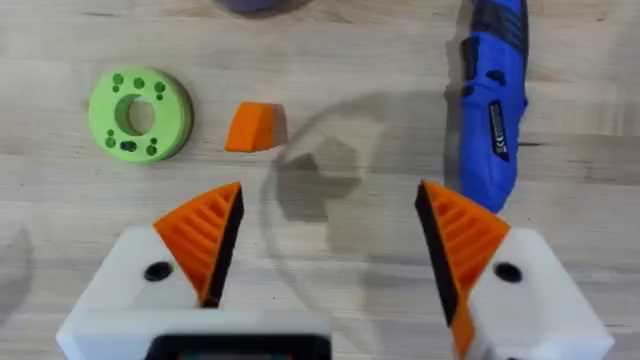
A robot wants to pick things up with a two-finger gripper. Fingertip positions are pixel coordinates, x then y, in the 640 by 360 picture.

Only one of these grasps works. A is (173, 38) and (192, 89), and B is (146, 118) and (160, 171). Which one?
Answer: B

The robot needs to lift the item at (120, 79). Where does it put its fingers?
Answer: [[145, 111], [149, 58]]

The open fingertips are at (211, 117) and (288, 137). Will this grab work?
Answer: Yes

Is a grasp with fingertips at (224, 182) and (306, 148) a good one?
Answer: No

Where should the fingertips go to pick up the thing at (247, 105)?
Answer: [[222, 124], [276, 127]]

